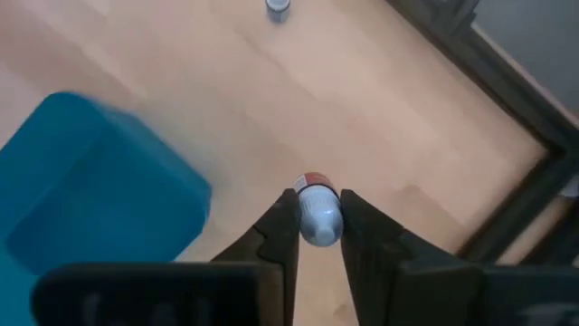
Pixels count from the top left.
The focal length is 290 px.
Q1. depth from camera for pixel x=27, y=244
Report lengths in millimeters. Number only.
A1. 249

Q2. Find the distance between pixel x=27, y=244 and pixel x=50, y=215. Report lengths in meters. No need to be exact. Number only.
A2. 0.03

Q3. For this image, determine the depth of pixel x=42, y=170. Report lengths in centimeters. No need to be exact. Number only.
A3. 24

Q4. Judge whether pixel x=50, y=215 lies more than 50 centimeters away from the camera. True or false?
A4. False.

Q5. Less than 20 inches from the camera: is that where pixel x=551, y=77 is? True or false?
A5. True.

